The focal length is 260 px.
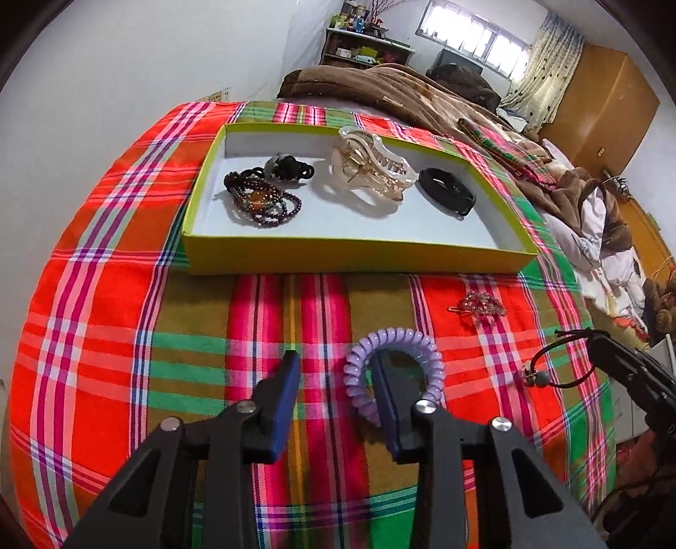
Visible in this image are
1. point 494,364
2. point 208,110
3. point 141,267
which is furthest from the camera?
point 208,110

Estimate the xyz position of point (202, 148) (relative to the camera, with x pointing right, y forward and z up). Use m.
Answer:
(-0.130, 0.205, 0.140)

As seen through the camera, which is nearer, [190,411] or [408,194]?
[190,411]

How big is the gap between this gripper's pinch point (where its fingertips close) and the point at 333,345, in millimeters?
7

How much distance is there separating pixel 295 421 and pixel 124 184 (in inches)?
9.31

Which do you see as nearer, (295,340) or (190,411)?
(190,411)

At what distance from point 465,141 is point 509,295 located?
1.769 ft

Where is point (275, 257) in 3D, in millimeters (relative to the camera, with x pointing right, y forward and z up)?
(-31, 133, 17)

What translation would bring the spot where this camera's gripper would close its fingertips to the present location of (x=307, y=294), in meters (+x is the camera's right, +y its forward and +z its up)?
(-0.015, 0.017, 0.032)

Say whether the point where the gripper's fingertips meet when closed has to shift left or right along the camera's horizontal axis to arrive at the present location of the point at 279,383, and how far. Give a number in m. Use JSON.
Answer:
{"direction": "left", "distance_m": 0.021}

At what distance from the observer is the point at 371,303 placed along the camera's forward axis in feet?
0.497

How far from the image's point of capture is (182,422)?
6.8 centimetres

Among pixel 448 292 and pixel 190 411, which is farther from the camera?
pixel 448 292

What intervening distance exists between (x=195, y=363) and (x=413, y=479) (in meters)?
0.125

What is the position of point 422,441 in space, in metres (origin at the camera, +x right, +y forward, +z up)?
(0.026, 0.064, -0.045)

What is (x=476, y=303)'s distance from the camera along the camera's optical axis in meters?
0.168

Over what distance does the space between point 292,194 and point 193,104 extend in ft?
0.857

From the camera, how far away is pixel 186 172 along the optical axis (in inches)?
7.21

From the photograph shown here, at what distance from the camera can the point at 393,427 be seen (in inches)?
2.77

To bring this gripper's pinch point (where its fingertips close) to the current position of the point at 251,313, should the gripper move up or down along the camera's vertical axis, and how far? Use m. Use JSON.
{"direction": "up", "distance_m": 0.022}

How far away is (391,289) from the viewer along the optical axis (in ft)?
0.522

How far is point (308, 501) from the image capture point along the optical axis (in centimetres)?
8.9

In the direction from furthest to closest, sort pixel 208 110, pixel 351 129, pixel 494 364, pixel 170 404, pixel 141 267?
pixel 208 110 → pixel 351 129 → pixel 494 364 → pixel 141 267 → pixel 170 404

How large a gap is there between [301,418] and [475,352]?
0.388 feet

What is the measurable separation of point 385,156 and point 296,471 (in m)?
0.229

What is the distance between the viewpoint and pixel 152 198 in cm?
16.1

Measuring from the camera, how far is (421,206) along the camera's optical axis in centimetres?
21.9
